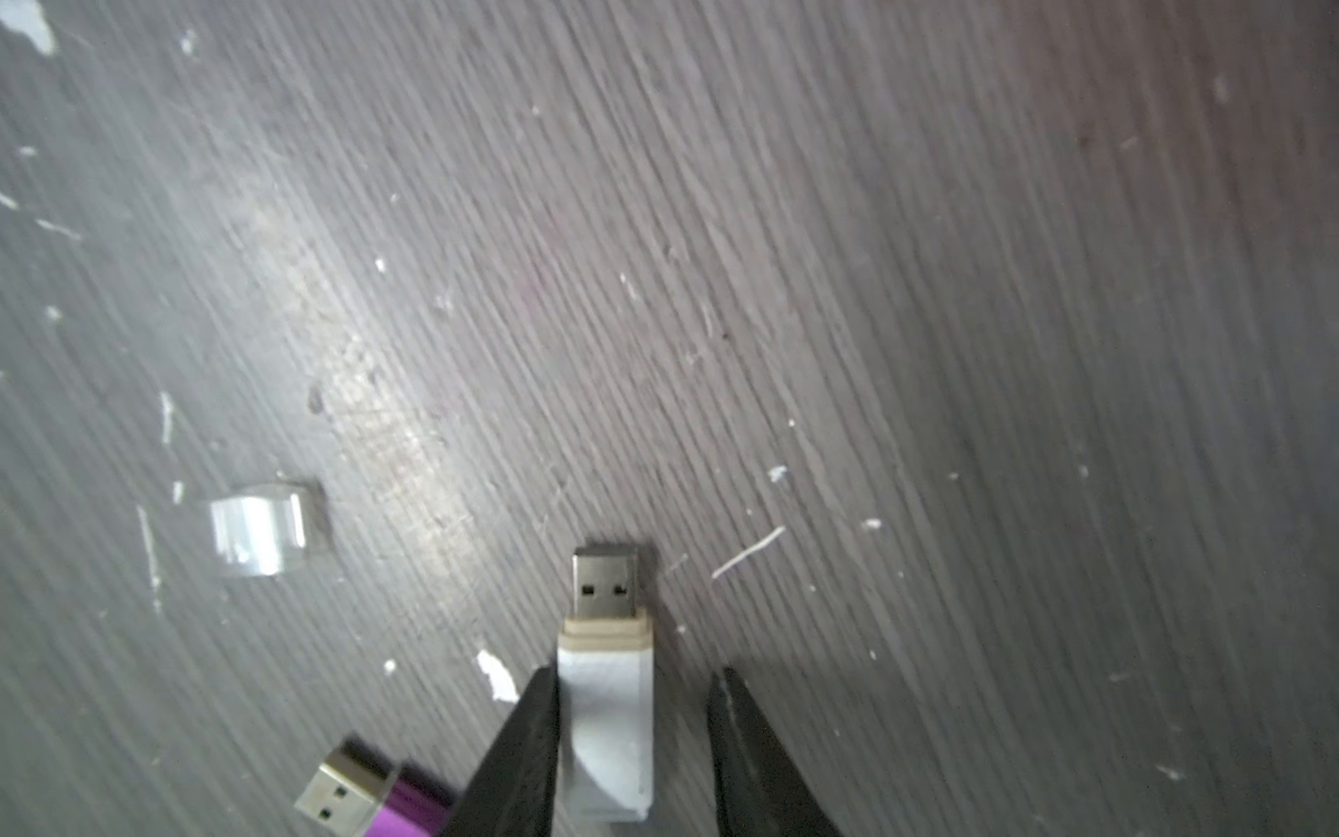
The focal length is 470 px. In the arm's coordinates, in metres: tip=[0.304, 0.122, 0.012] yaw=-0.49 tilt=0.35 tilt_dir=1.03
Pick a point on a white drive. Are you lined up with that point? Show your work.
White drive: pixel (607, 718)
Spot straight below the gripper: (647, 690)
Gap right in the image ≈ -0.008 m
Gap up in the image ≈ 0.002 m
Image right, in the arm's axes = (cos(yaw), sin(yaw)) = (cos(-0.49), sin(-0.49)) = (0.882, -0.471)
Image up, in the arm's axes = (-sin(yaw), cos(yaw)) = (0.471, 0.882)
Move = gap right × image right + gap up × image up = -0.008 × (0.882, -0.471) + 0.002 × (0.471, 0.882) = (-0.006, 0.006) m
Target = tip + move = (0.304, 0.122) + (-0.006, 0.006) = (0.298, 0.128) m
Distance to move = √((-0.006)² + 0.006²) = 0.008 m
Lined up (within 0.02 m)? 0.008 < 0.02, so yes
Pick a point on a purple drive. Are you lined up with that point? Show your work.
Purple drive: pixel (405, 803)
Spot straight below the gripper: (647, 690)
Gap right in the image ≈ -0.050 m
Gap up in the image ≈ -0.022 m
Image right, in the arm's axes = (cos(yaw), sin(yaw)) = (cos(-0.49), sin(-0.49)) = (0.882, -0.471)
Image up, in the arm's axes = (-sin(yaw), cos(yaw)) = (0.471, 0.882)
Move = gap right × image right + gap up × image up = -0.050 × (0.882, -0.471) + (-0.022) × (0.471, 0.882) = (-0.054, 0.004) m
Target = tip + move = (0.304, 0.122) + (-0.054, 0.004) = (0.250, 0.126) m
Distance to move = √((-0.054)² + 0.004²) = 0.054 m
Lined up (within 0.02 m)? 0.054 ≥ 0.02, so no
